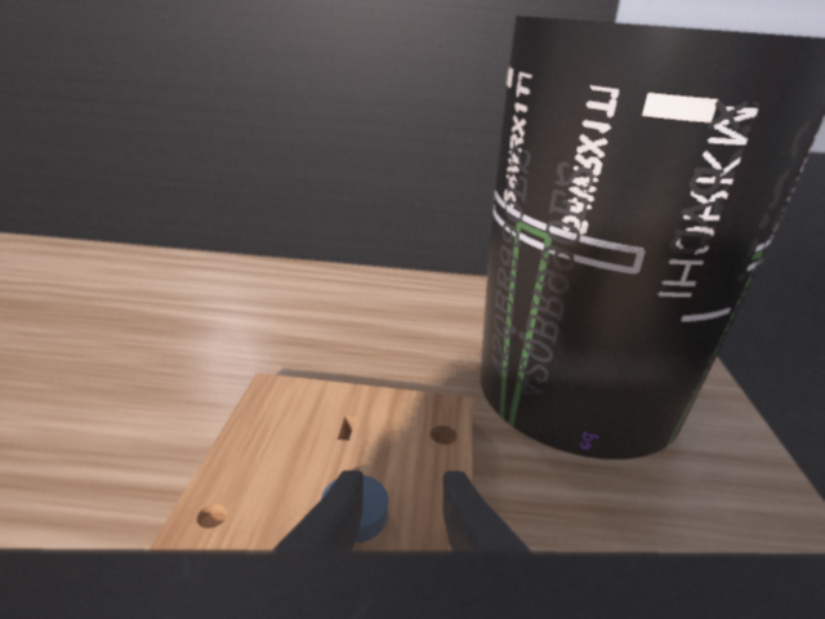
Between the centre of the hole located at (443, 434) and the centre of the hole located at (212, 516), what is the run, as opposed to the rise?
approx. 3 in

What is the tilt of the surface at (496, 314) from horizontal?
approx. 87°

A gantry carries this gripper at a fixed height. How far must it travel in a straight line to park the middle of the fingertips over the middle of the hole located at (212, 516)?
approx. 2 in

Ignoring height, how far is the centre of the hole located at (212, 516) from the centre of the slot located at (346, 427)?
approx. 2 in

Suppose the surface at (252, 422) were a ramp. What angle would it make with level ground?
approx. 0°

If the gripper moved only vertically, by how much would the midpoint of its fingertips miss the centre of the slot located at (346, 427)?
approx. 2 in

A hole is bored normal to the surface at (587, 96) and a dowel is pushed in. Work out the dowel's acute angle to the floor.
approx. 1°

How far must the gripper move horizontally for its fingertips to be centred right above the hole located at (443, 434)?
approx. 2 in

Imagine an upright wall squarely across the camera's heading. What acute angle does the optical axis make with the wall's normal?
approx. 29°

